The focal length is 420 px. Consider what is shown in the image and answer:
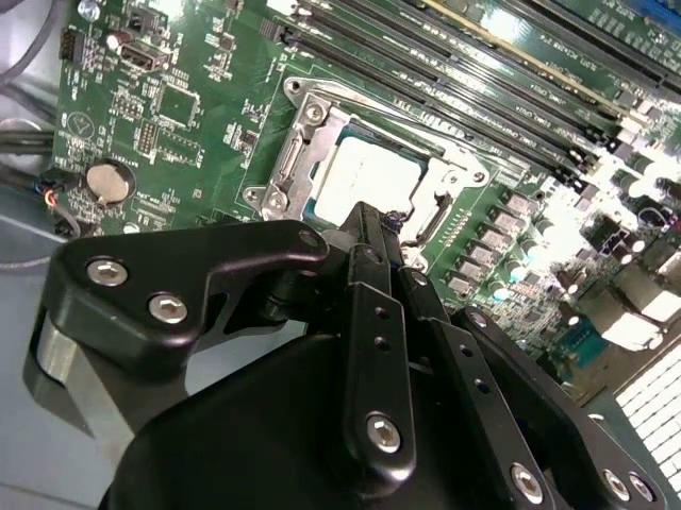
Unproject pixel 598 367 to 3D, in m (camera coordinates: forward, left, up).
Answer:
(0.231, -0.144, -0.064)

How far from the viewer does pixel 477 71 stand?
0.17 m

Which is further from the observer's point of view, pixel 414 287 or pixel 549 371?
pixel 549 371

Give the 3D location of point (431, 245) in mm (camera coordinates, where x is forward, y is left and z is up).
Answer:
(219, -48, 4)

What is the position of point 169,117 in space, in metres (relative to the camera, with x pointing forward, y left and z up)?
(0.191, 0.077, 0.062)

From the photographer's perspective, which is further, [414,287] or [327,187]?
[327,187]

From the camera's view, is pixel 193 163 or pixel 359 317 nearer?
pixel 359 317

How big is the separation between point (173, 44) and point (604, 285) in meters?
0.24

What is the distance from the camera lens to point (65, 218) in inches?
7.92

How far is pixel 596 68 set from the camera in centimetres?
17.2

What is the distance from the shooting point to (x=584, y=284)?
8.90 inches

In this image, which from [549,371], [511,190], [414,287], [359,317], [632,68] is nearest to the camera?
[359,317]

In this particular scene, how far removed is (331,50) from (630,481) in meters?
0.17

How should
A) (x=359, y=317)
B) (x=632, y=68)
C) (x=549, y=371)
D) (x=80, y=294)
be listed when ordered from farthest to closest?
(x=549, y=371), (x=632, y=68), (x=359, y=317), (x=80, y=294)

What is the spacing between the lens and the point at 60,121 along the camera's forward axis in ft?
0.64

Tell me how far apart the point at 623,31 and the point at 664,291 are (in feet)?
0.38

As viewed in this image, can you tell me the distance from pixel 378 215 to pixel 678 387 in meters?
0.16

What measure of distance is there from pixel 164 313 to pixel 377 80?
0.473ft

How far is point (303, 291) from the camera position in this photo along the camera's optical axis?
108mm

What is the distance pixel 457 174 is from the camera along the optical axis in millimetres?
193

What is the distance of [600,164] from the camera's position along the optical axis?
0.17 metres

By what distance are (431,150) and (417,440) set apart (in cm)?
14.6

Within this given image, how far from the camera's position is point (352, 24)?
0.546 feet
